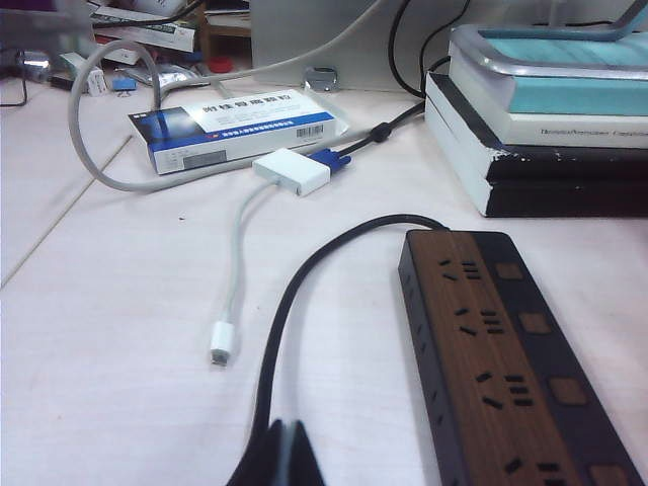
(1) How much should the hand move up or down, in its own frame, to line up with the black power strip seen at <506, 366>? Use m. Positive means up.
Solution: -0.080
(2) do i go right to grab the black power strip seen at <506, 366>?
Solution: Yes
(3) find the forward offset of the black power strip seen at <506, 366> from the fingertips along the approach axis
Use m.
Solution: 0.102
